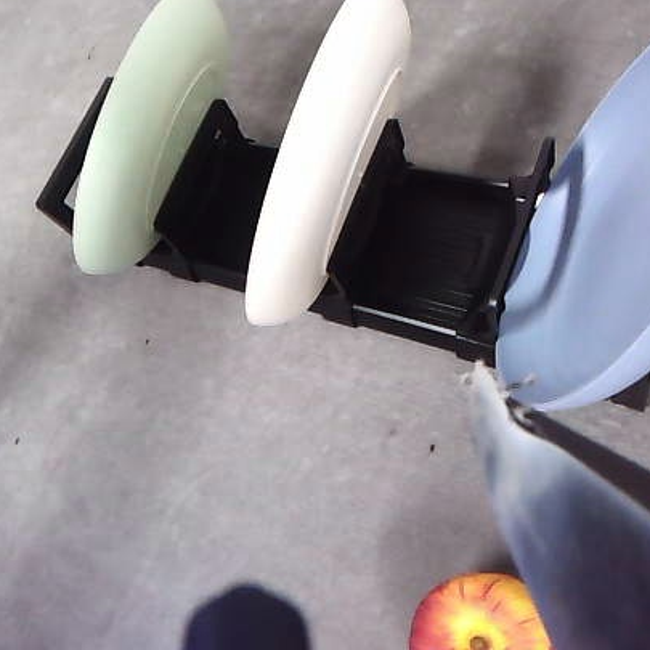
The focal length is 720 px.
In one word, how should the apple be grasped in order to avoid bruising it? Gently
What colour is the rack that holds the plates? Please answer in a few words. It is black.
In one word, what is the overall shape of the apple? Round
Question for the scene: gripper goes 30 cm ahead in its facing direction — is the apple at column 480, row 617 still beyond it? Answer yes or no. no
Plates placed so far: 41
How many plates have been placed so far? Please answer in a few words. 41 plates
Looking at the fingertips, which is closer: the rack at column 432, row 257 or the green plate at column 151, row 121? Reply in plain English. The green plate is the nearer one.
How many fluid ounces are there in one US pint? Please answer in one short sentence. There are 16 US fluid ounces in one US pint.
